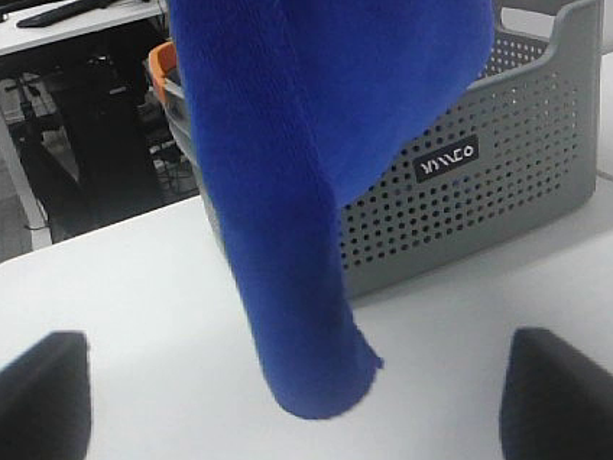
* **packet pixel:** Packet not found
* **farther target (pixel [526, 106], pixel [81, 378]):** Pixel [526, 106]
